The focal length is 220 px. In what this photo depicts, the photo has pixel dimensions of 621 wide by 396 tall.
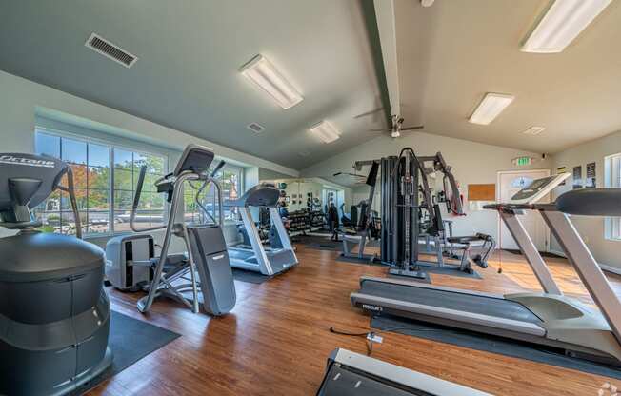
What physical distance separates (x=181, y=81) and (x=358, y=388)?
3.84 metres

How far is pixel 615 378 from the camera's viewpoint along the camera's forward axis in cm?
152

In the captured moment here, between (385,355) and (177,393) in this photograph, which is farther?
(385,355)

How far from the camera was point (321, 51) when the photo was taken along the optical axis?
3205mm

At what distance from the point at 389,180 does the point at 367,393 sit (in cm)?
348

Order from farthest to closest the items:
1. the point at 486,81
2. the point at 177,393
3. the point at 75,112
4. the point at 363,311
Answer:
the point at 486,81, the point at 75,112, the point at 363,311, the point at 177,393

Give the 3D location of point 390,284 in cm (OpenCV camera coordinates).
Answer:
(99, 106, 273)

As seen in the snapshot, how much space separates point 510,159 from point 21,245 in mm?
8610

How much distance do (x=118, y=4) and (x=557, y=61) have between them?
4785mm

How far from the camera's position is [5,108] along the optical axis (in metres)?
2.38

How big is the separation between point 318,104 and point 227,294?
150 inches

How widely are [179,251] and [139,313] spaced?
240 centimetres

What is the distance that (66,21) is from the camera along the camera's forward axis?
6.79 feet

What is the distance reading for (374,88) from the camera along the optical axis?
4.57 metres

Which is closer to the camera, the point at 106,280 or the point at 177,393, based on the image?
the point at 177,393

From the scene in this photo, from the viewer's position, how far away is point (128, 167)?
13.2 feet

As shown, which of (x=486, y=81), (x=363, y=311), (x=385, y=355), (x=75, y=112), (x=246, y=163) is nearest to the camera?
(x=385, y=355)

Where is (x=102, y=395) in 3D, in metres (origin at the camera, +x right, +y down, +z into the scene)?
(-1.26, 1.20, 1.35)

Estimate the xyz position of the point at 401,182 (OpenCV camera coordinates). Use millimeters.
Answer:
(1650, -285, 4035)

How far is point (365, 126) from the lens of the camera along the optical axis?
21.2 feet

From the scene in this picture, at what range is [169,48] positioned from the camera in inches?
101

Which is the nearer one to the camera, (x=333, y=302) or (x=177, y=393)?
(x=177, y=393)

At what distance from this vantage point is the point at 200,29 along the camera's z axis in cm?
246
